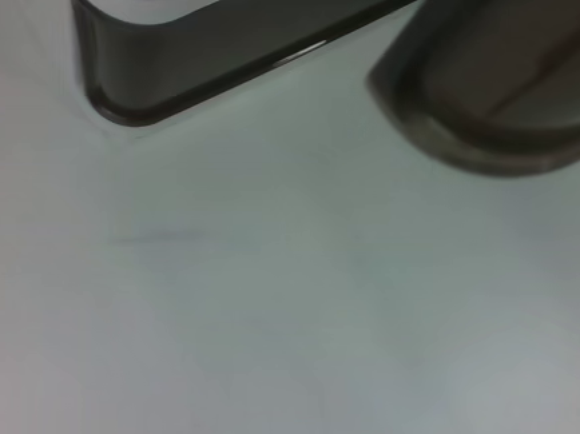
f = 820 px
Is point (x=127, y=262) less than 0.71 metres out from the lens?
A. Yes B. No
A.
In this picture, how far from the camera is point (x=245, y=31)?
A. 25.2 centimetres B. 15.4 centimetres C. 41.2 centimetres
A.
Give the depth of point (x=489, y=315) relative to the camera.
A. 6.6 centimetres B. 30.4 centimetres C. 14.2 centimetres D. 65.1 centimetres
B.
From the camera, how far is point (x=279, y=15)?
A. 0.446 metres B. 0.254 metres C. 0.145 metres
B.
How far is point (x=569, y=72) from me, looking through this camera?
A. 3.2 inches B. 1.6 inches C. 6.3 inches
A.
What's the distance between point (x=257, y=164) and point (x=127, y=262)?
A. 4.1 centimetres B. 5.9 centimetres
B.
